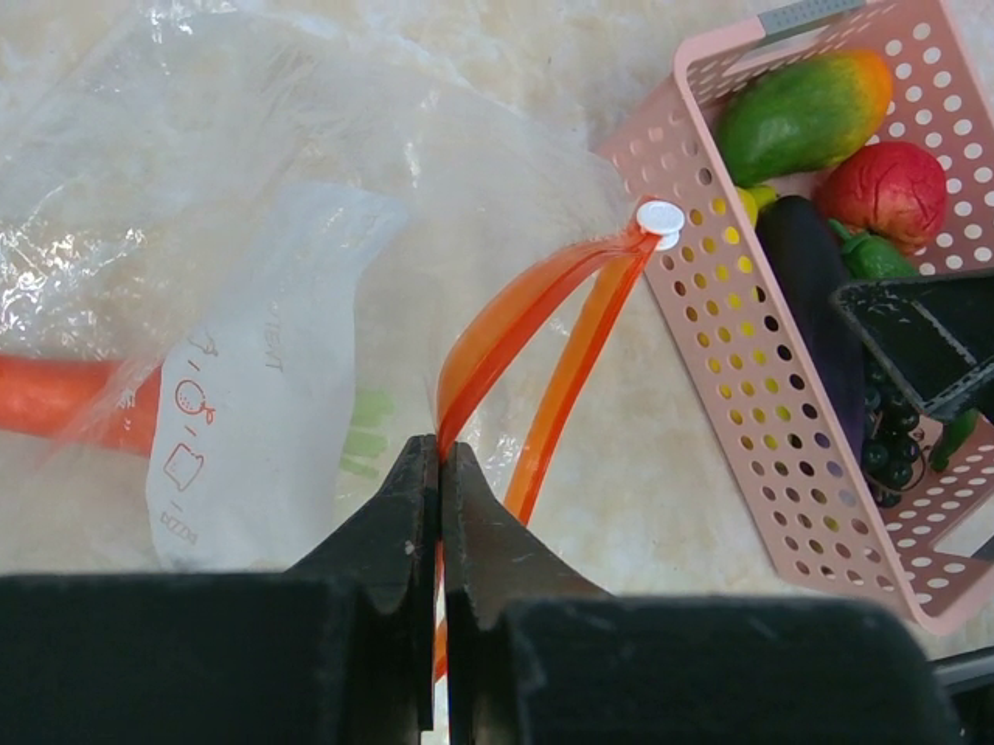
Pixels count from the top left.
Find the true width of the red fruit at pixel (881, 193). Answer in centimeters. Answer in JSON.
=> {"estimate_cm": 6.1}
Which lies at a shorter distance from the camera: the red fruit at pixel (881, 193) or the orange carrot at pixel (3, 391)? Answer in JSON.
=> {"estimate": "orange carrot"}
